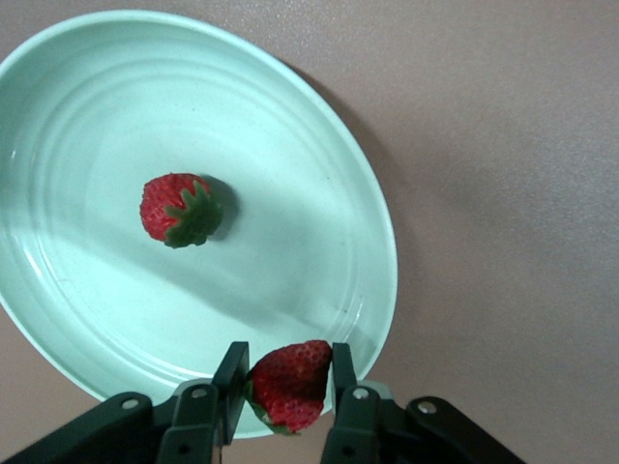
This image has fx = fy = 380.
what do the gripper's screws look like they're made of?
shiny metal

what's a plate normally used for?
it's normally used for holding or serving food.

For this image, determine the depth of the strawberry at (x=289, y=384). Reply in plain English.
About 13.7 centimetres from the camera.

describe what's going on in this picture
a black gripper is holding a red strawberry near the edge of a pale green plate. another strawberry with a green leafy top is already lying on the plate. the plate sits on a plain brownish-grey surface.

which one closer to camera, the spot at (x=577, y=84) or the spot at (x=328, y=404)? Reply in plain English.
I'd say the spot at (x=577, y=84).

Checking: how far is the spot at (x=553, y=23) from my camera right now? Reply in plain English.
12.6 centimetres from the camera.

